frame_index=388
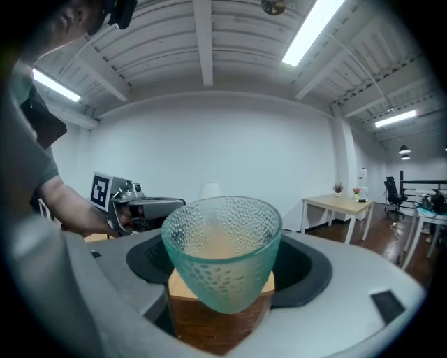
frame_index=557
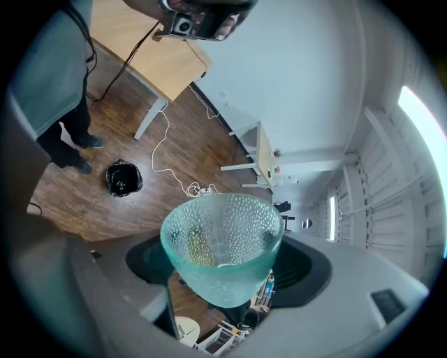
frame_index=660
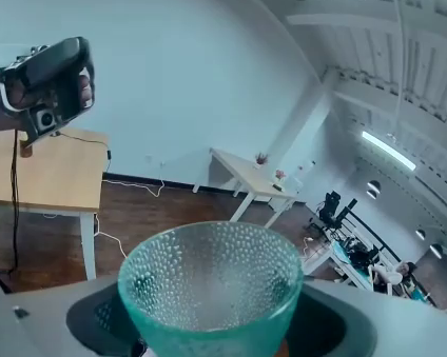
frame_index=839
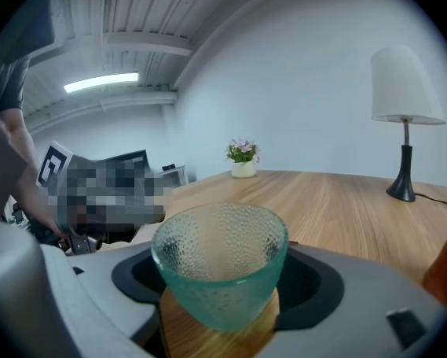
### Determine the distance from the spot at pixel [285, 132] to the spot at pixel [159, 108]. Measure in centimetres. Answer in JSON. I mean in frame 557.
{"value_cm": 218}

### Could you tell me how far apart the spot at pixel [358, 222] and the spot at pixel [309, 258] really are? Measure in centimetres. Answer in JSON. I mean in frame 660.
{"value_cm": 306}

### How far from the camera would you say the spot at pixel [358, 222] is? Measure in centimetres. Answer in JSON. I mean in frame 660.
{"value_cm": 388}

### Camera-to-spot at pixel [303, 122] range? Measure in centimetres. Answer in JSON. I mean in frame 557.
{"value_cm": 151}

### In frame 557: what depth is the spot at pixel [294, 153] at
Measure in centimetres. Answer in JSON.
{"value_cm": 232}

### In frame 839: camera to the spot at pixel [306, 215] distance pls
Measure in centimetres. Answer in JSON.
{"value_cm": 19}

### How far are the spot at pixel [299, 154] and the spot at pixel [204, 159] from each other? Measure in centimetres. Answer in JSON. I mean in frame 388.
{"value_cm": 164}

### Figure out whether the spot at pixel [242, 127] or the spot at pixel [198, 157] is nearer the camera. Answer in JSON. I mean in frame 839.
{"value": "spot at pixel [242, 127]"}

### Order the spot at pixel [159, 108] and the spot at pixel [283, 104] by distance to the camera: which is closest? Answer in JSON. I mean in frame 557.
{"value": "spot at pixel [159, 108]"}

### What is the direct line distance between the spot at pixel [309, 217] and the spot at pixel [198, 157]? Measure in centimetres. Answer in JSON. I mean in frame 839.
{"value_cm": 232}

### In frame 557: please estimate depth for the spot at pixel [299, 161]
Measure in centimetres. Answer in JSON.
{"value_cm": 225}

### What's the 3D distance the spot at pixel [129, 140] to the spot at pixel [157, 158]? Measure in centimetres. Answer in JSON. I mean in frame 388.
{"value_cm": 75}

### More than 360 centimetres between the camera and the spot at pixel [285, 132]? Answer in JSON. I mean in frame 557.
{"value": false}

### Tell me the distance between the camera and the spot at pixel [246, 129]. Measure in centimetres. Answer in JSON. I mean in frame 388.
{"value_cm": 157}

